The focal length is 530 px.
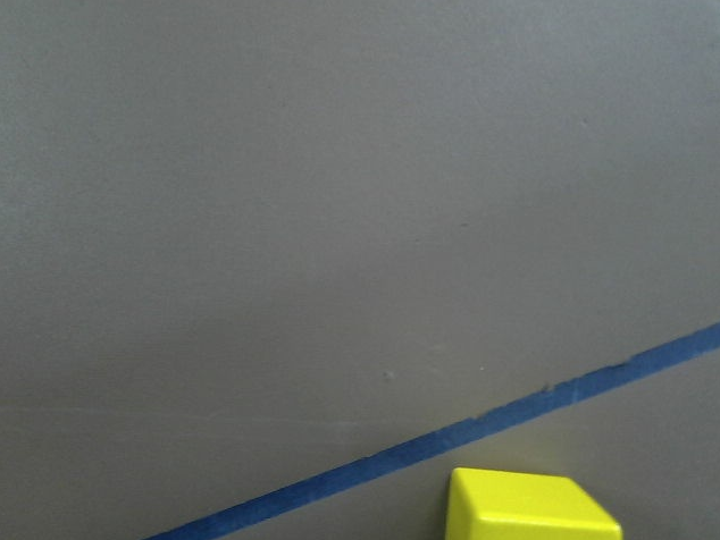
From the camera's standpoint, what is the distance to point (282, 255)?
221 millimetres

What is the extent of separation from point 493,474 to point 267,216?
0.139 metres

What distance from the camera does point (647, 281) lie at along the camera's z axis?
21.9 centimetres

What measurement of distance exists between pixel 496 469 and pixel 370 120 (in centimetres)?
15.4

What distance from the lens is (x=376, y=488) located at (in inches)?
8.46

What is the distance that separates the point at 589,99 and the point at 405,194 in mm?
88

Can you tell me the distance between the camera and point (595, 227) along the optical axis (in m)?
0.221

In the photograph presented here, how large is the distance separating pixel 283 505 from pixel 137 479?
60 mm

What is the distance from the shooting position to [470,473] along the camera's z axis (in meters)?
0.207

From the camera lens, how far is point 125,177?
0.731 ft

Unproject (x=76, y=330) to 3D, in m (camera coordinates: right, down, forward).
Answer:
(-0.118, 0.025, 0.219)

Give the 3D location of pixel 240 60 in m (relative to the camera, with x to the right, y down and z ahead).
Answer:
(-0.051, -0.089, 0.225)

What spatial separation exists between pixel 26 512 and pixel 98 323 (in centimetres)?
8.2

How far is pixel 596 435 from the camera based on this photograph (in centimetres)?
21.6

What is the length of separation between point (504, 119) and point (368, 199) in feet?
0.220

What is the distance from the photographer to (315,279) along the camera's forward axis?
220 millimetres

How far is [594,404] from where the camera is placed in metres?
0.216

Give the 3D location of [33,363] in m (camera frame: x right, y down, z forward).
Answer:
(-0.135, 0.039, 0.219)
